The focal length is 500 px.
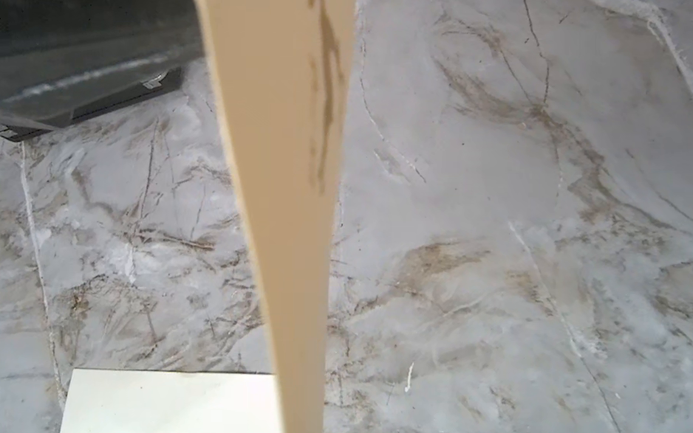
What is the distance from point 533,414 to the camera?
31.6cm

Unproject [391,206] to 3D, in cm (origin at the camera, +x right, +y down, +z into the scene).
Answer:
(3.2, -0.8, 37.2)

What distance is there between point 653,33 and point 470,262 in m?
0.194

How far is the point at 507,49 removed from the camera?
38.0cm

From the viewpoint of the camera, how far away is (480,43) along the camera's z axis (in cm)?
38.7

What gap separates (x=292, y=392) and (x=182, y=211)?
0.370 metres

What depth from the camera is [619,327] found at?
0.316 m

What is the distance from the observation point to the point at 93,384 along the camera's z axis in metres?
0.398

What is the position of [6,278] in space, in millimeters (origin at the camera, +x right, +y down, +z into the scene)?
(-325, 55, 451)

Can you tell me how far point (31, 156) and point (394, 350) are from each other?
1.339 feet

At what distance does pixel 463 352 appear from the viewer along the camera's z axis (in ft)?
1.098

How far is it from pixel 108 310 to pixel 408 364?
10.04 inches

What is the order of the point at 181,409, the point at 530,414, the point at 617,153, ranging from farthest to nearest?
the point at 181,409, the point at 617,153, the point at 530,414

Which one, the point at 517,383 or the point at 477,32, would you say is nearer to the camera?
the point at 517,383

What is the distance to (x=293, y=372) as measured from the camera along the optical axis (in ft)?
0.248

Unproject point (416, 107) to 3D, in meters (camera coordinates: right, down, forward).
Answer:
(0.052, -0.080, 0.387)

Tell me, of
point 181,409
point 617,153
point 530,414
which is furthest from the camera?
point 181,409

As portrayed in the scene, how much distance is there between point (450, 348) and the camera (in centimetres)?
33.8

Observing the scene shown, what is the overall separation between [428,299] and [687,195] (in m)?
0.169

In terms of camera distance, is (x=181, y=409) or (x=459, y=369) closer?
(x=459, y=369)

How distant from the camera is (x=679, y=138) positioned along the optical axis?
33.4 cm

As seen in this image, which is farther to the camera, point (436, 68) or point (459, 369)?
point (436, 68)

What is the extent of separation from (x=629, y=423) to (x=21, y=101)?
13.12 inches
